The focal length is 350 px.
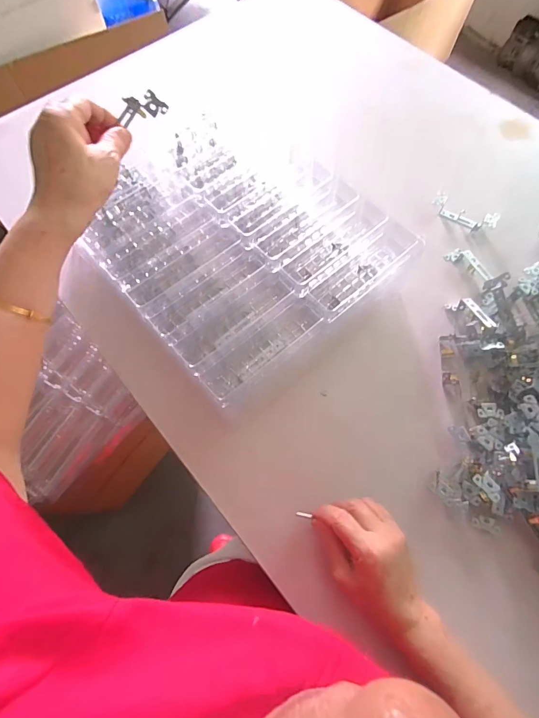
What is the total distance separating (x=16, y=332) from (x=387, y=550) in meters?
0.405

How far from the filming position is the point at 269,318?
45.4 centimetres

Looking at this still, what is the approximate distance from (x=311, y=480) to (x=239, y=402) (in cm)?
14.9

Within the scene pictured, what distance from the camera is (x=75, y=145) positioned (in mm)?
315

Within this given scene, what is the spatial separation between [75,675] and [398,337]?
0.487 metres

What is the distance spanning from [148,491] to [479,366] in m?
0.979

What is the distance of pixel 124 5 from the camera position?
1.801 metres

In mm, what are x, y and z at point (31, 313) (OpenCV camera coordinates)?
(-209, -39, 313)

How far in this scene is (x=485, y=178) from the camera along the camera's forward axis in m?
0.650

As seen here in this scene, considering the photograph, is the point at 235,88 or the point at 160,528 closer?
the point at 235,88

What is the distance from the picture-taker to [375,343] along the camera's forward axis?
1.681 ft

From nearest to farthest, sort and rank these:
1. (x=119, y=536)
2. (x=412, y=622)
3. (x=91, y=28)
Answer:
(x=412, y=622), (x=119, y=536), (x=91, y=28)

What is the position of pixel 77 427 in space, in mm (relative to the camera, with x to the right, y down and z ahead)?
(-382, 138, 703)

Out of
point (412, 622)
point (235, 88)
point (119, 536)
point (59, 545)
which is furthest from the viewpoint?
point (119, 536)

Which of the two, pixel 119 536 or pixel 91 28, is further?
pixel 91 28

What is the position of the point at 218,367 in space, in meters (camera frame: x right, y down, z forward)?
(-0.061, 0.011, 0.425)

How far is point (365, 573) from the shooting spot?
347 millimetres

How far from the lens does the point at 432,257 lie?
59.1 cm

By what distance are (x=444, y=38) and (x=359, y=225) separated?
2.061 metres

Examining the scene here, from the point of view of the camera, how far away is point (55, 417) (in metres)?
0.710

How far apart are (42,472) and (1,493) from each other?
0.482m

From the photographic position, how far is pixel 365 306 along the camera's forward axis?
0.490 meters

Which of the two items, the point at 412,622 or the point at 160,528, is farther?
the point at 160,528
